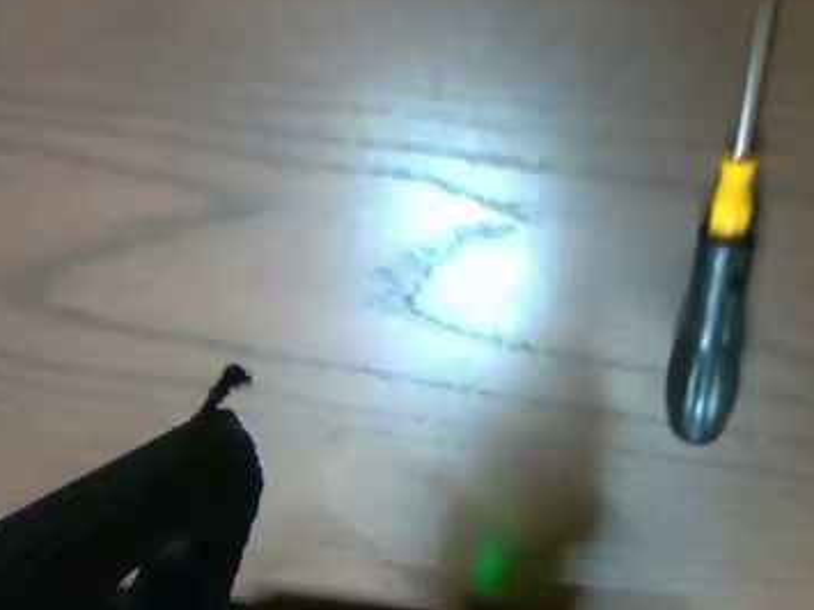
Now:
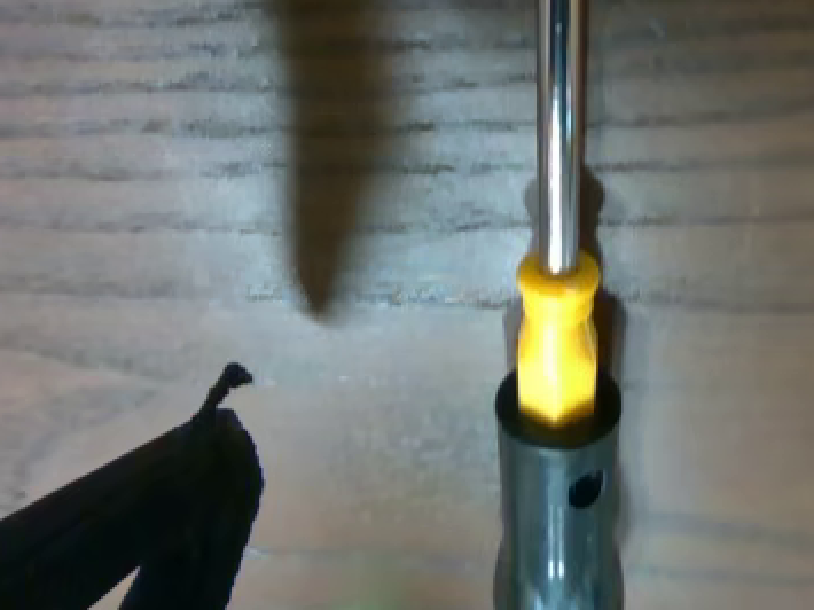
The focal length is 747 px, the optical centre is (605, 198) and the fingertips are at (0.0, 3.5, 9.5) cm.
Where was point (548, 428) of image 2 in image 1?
[723, 237]
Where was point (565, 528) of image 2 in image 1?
[719, 296]
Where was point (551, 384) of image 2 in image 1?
[728, 214]
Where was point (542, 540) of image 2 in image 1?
[709, 303]
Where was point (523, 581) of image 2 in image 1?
[695, 326]
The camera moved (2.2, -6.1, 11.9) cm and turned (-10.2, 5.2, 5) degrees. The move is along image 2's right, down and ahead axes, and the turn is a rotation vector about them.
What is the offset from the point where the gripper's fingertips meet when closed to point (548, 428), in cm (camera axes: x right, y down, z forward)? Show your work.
Same point in image 1: (723, 237)
Lens distortion: small
With the camera's turn undone = (723, 237) rotated by (10.2, -5.2, -5) degrees = (652, 96)
Shift in y = 96 - 428 = -332 px
Pixels from centre = 96 - 198 = -102 px
Depth = (focal length × move down - pixels from centre × move ahead) / shift = (747 × (-6.1) - (-102) × 11.9) / (-332) = (-4556.7 - (-1213.8)) / (-332) = -3342.9 / (-332) = 10.1 cm
Right of the camera = (x - centre x) × depth / focal length = (548 - 605) × 10.1 / 747 = -0.8 cm
Down from the camera = (y - centre y) × depth / focal length = (428 - 198) × 10.1 / 747 = 3.1 cm
Offset = (right, down, depth) - fingertips = (-0.8, 3.1, 10.1) - (0.0, 3.5, 9.5) = (-0.8, -0.4, 0.6) cm
Between the fingers? maybe
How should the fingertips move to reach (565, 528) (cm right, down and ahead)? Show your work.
Same point in image 1: (719, 296)
Lens distortion: small
With the camera's turn undone = (719, 296) rotated by (10.2, -5.2, -5) degrees = (652, 155)
Shift in y = 155 - 528 = -373 px
Pixels from centre = 155 - 198 = -43 px
Depth = (focal length × move down - pixels from centre × move ahead) / shift = (747 × (-6.1) - (-43) × 11.9) / (-373) = (-4556.7 - (-511.7)) / (-373) = -4045 / (-373) = 10.8 cm
Right of the camera = (x - centre x) × depth / focal length = (565 - 605) × 10.8 / 747 = -0.6 cm
Down from the camera = (y - centre y) × depth / focal length = (528 - 198) × 10.8 / 747 = 4.8 cm
Offset = (right, down, depth) - fingertips = (-0.6, 4.8, 10.8) - (0.0, 3.5, 9.5) = (-0.6, 1.3, 1.3) cm
Between the fingers? no
